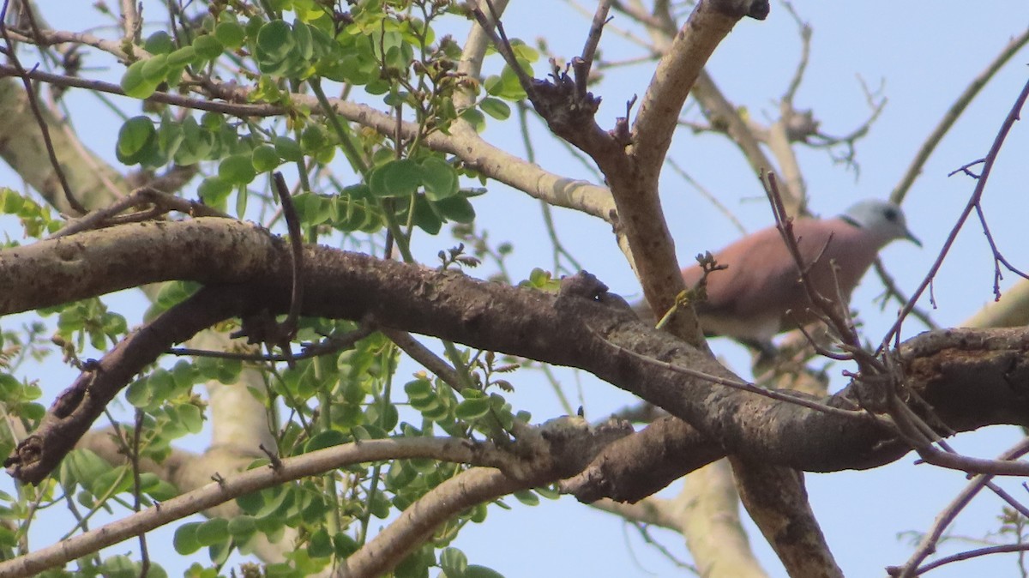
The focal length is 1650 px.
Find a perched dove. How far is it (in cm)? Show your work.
Pixel: (777, 271)
Edges: (647, 314), (902, 215)
Apparent span = sqrt((902 - 647)^2 + (314 - 215)^2) = 274 px
Actual span: about 18.5 cm
Distance from the camera = focal length * actual span / apparent span = 1650 * 18.5 / 274 = 111.4 cm
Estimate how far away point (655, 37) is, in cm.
126.0
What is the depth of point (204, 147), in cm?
65.8
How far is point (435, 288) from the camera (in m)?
0.595
